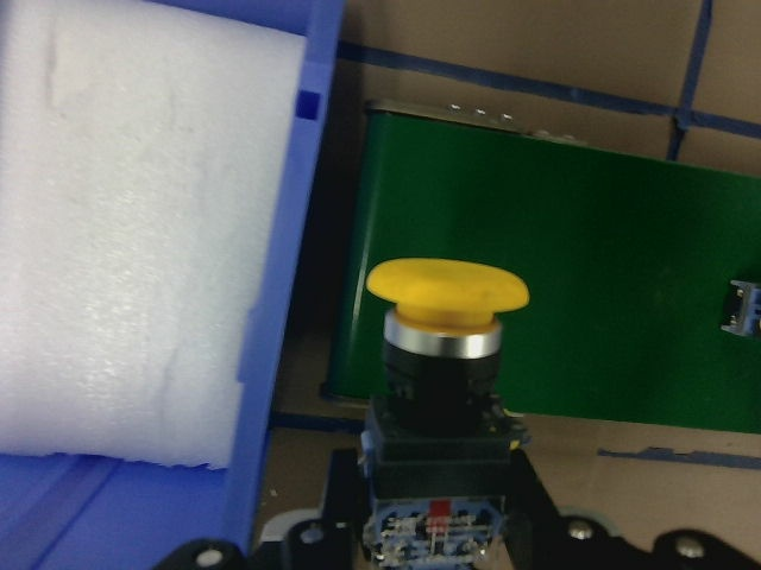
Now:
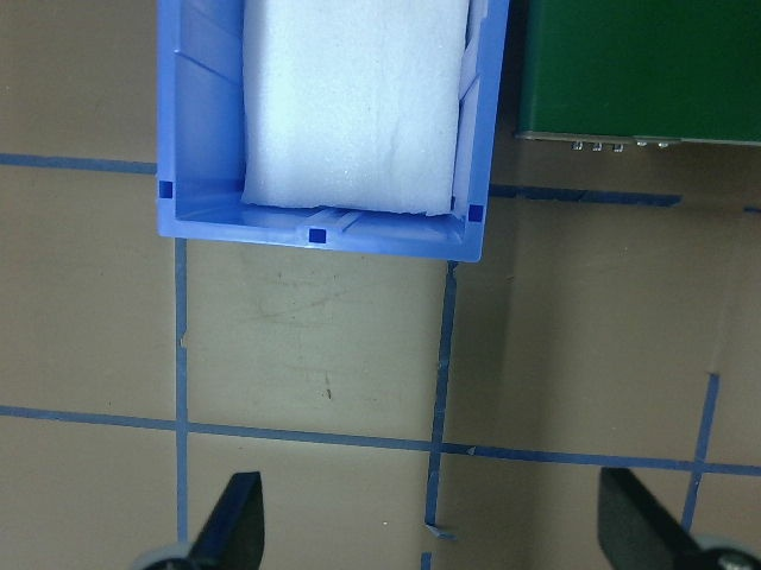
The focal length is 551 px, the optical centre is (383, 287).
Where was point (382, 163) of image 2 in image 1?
[150, 401]
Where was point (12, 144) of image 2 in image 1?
out of view
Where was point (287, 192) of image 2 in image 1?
[9, 434]
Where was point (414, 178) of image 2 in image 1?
[194, 422]
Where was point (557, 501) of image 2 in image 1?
out of view
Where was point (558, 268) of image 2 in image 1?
hidden
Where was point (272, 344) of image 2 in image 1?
out of view
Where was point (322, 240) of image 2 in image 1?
out of view
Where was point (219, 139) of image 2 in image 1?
out of view
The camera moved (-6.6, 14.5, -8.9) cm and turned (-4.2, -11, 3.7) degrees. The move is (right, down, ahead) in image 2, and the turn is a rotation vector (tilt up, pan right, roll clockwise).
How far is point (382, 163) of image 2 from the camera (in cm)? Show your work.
Match in image 1: (150, 401)
Lens distortion: small
Without the rotation = (150, 401) rotated by (4.2, 11, -3.7) degrees = (275, 365)
Shift in y = 365 - 163 = 202 px
Pixels from centre = 365 - 287 = 78 px
Depth = (focal length × move down - pixels from centre × move ahead) / shift = (551 × 14.5 - 78 × (-8.9)) / 202 = (7989.5 - (-694.2)) / 202 = 8683.7 / 202 = 43.0 cm
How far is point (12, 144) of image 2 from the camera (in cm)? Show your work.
Match in image 1: out of view, so can't triangulate
Depth by eye ≈ 47.6 cm
